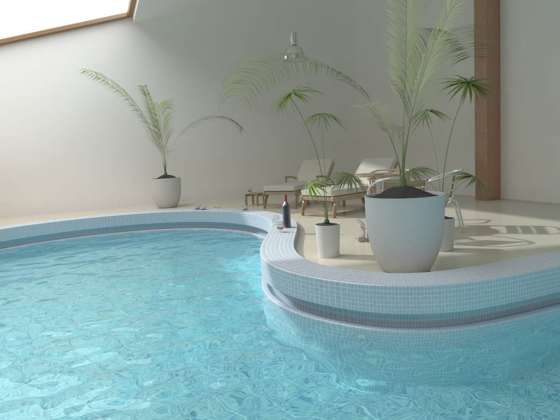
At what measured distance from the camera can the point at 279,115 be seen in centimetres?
1236

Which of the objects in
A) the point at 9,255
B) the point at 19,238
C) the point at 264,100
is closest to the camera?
the point at 9,255

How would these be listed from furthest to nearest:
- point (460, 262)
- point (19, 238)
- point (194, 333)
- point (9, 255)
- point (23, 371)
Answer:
point (19, 238)
point (9, 255)
point (460, 262)
point (194, 333)
point (23, 371)

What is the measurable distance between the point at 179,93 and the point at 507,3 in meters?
7.07

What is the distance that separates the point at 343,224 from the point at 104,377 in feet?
14.5

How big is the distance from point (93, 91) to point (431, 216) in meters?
9.19

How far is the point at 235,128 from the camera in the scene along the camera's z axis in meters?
12.0

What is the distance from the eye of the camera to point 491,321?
3.52 metres

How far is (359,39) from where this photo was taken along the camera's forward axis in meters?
12.7

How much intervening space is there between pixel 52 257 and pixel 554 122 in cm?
784

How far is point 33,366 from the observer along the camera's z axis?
3199 millimetres

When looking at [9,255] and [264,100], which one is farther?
[264,100]

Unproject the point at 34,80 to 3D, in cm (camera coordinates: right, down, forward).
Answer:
(-524, -278, 1037)

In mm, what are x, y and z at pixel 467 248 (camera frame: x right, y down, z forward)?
(1878, 386, 4850)

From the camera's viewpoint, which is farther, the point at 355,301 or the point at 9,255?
the point at 9,255

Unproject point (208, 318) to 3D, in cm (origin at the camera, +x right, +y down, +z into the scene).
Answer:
(-58, 89, 397)

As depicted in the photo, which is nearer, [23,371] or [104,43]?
[23,371]

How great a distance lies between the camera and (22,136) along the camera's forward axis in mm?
10384

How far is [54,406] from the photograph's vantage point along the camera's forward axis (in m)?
2.66

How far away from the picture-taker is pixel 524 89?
8.05 meters

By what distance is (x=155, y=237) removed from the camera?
8.29 m

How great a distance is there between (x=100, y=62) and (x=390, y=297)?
9.60 metres

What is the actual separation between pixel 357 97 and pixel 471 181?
28.8 ft
